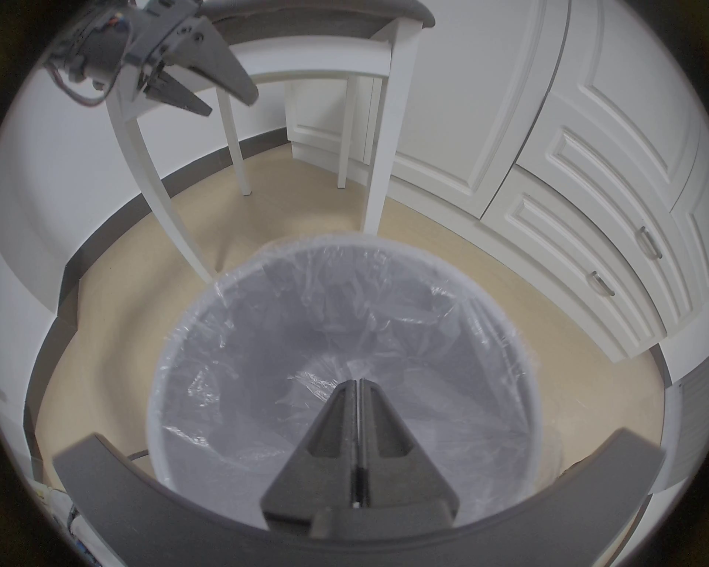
Find the depth of pixel <301, 147>.
[1] 0.676 meters
[2] 0.368 meters
-> 1
Find the depth of pixel <321, 218>.
[1] 0.256 meters
[2] 0.518 meters
-> 2
Find the depth of pixel <232, 215>.
[1] 0.505 meters
[2] 1.625 meters
[3] 0.906 meters
[4] 0.281 meters
-> 1
Find the depth of pixel <472, 207>.
[1] 0.445 meters
[2] 0.264 meters
-> 1
Find the depth of pixel <345, 264>.
[1] 0.197 meters
[2] 0.138 meters
[3] 0.280 meters
-> 2
Find the depth of pixel <342, 211>.
[1] 0.544 meters
[2] 1.152 meters
-> 1
Depth to pixel <397, 229>, please.
[1] 1.855 meters
[2] 0.795 meters
[3] 0.521 meters
[4] 1.215 meters
-> 3
